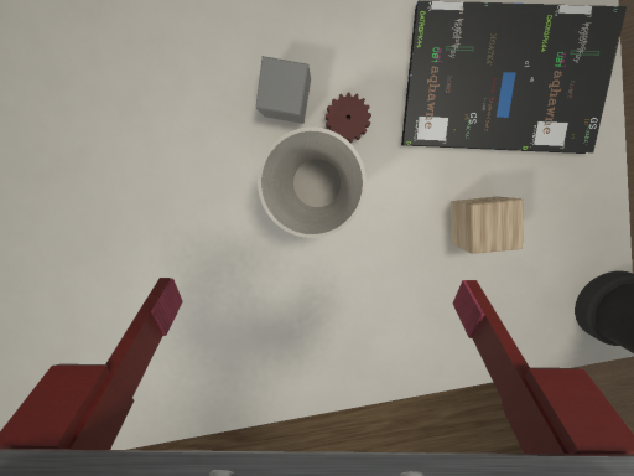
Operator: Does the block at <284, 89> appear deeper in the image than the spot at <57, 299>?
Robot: no
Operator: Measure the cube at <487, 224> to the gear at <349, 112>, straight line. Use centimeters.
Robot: 18.6 centimeters
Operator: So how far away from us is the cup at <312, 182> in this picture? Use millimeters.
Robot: 339 millimeters
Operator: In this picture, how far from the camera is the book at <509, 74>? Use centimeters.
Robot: 30.3 centimeters
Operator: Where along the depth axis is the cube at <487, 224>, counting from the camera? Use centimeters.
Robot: 29.3 centimeters
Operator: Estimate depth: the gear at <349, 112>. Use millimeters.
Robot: 311 millimeters
